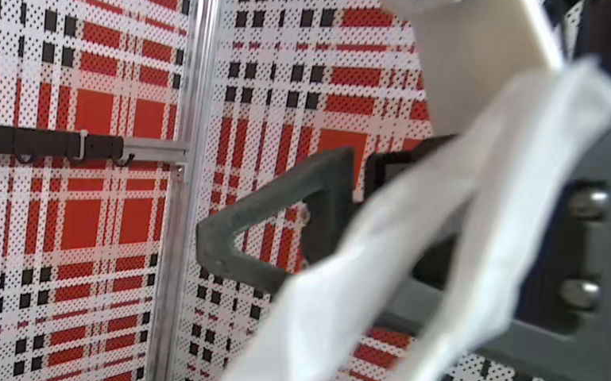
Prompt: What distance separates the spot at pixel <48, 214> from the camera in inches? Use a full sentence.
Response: The camera is separated from the spot at pixel <48, 214> by 26.9 inches.

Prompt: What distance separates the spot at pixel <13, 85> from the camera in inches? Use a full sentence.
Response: The spot at pixel <13, 85> lies at roughly 23.6 inches from the camera.

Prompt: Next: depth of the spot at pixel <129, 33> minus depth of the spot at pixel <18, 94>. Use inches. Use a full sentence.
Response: How much farther the spot at pixel <129, 33> is than the spot at pixel <18, 94> from the camera: 6.1 inches.

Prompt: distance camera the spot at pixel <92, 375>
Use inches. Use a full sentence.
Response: The depth of the spot at pixel <92, 375> is 31.9 inches.

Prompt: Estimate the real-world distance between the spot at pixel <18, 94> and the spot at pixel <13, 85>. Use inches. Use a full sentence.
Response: As the crow flies, the spot at pixel <18, 94> to the spot at pixel <13, 85> is 0.5 inches.

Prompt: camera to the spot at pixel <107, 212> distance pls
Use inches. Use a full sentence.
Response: Measured from the camera, the spot at pixel <107, 212> is 30.8 inches away.

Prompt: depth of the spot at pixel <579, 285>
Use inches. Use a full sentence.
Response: Looking through the camera, the spot at pixel <579, 285> is about 6.4 inches away.

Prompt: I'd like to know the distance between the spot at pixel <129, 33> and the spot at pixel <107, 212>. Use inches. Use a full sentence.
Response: The spot at pixel <129, 33> and the spot at pixel <107, 212> sit about 9.4 inches from each other.

